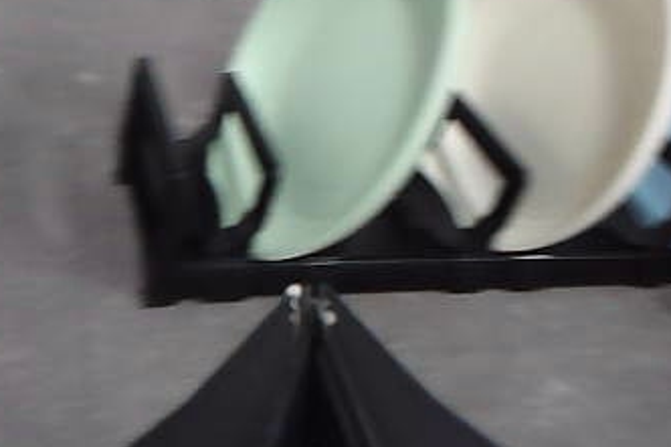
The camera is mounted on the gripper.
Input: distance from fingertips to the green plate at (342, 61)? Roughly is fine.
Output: roughly 40 cm
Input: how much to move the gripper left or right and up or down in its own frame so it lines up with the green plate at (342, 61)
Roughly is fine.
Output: 2 cm to the right, then 7 cm down
